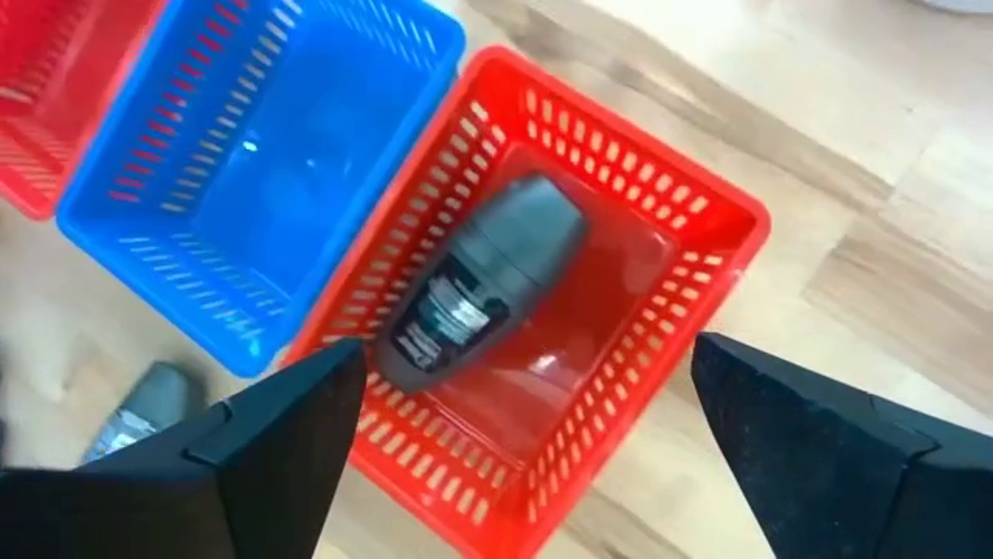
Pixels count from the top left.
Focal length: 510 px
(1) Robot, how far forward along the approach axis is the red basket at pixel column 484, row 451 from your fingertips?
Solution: Approximately 8.9 cm.
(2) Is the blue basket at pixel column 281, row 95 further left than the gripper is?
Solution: Yes
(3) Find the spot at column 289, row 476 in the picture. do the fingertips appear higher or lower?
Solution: Higher.
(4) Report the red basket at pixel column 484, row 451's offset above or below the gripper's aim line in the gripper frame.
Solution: Down 9.7 cm.
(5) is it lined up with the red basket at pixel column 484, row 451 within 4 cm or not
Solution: No
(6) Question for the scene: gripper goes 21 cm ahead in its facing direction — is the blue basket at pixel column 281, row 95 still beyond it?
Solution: No
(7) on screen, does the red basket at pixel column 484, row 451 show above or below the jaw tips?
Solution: Below.
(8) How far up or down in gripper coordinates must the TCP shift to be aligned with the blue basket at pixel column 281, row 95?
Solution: Up 5.3 cm.
